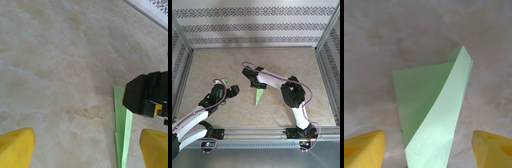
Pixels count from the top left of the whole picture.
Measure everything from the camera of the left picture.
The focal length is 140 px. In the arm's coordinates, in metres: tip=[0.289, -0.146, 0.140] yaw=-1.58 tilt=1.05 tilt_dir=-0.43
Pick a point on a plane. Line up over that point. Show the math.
Plane: pixel (122, 129)
Spot straight below the gripper: (33, 143)
Gap right in the image ≈ 0.172 m
Gap up in the image ≈ 0.033 m
Image right, in the arm's axes = (cos(yaw), sin(yaw)) = (cos(-1.58), sin(-1.58)) = (-0.009, -1.000)
Image up, in the arm's axes = (-sin(yaw), cos(yaw)) = (1.000, -0.009)
Move = gap right × image right + gap up × image up = 0.172 × (-0.009, -1.000) + 0.033 × (1.000, -0.009) = (0.031, -0.172) m
New position = tip + move = (0.289, -0.146) + (0.031, -0.172) = (0.320, -0.318) m
Distance to move = √(0.031² + (-0.172)²) = 0.175 m
Lined up before moving (within 0.02 m)? 0.175 ≥ 0.02, so no
